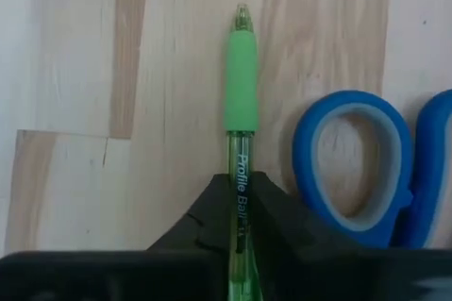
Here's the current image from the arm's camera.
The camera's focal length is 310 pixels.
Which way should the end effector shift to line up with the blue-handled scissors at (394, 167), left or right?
right
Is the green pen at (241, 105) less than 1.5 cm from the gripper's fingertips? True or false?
false
